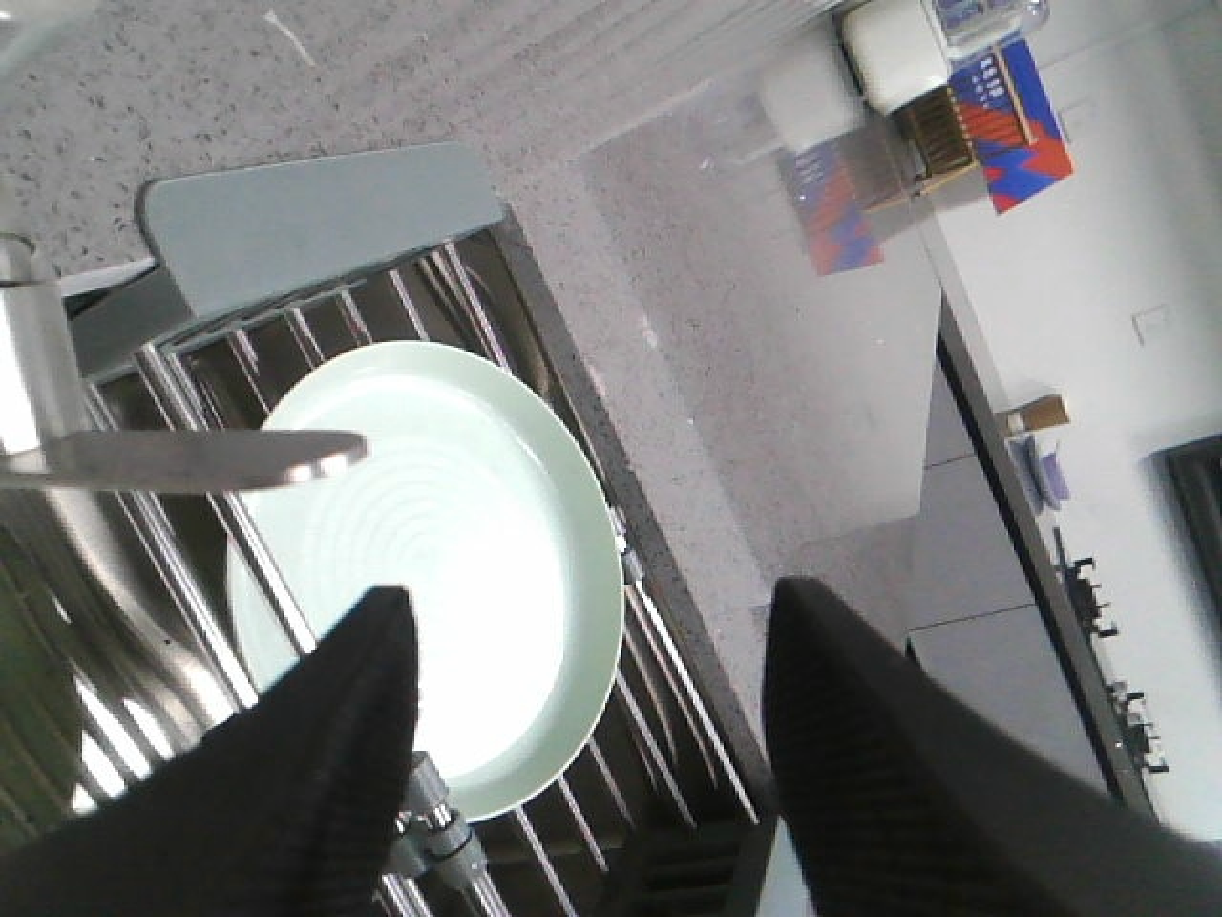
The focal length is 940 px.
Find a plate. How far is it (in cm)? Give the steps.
Position in the image: (472, 507)
Edges: (315, 369), (594, 723)
Span in the image = sqrt((594 - 315)**2 + (723 - 369)**2) = 451 px
True span ~ 18.1 cm
Distance = focal length * true span / span in the image = 940 * 18.1 / 451 = 37.7 cm
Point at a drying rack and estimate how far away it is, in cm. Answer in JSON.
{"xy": [646, 822], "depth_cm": 46.3}
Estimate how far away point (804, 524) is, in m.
0.65
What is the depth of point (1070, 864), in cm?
6.3
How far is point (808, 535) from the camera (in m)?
0.66
